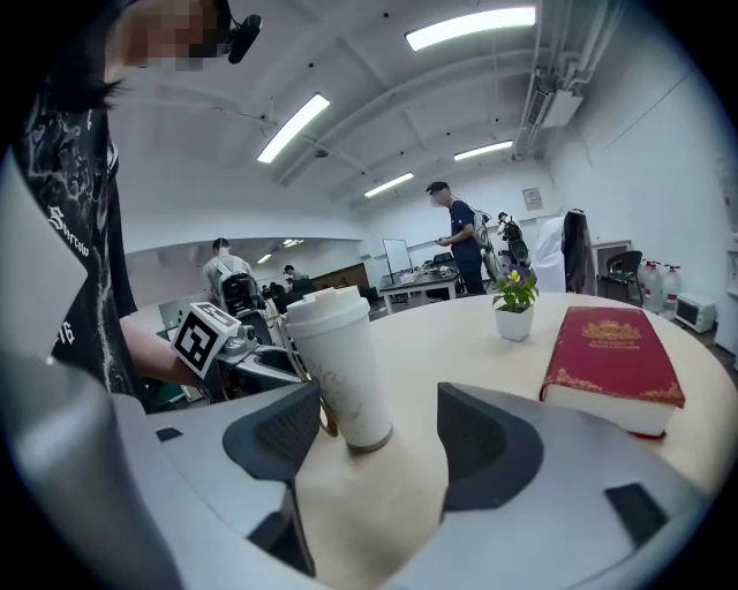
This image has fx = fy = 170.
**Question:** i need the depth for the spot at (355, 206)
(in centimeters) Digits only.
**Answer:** 534.9

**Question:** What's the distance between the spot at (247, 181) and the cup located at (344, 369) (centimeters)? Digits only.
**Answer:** 413.5

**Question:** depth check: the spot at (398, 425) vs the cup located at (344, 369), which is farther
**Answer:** spot at (398, 425)

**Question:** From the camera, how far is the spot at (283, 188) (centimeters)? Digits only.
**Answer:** 328.5

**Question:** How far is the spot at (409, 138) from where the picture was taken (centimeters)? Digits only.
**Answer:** 283.0

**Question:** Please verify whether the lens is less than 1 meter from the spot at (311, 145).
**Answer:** no

